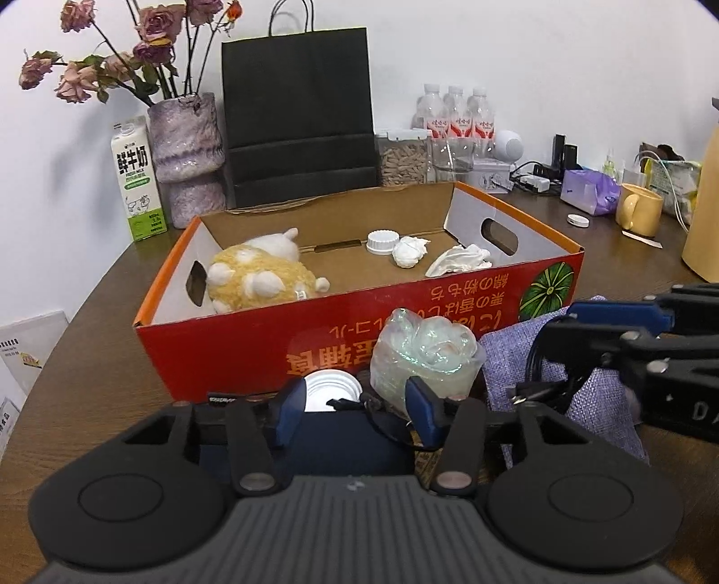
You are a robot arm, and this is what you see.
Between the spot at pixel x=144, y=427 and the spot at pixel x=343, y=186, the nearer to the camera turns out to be the spot at pixel x=144, y=427.
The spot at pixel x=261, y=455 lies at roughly 7.0 cm from the camera.
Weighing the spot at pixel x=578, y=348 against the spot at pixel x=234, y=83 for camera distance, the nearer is the spot at pixel x=578, y=348.
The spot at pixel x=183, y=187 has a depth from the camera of 52.3 cm.
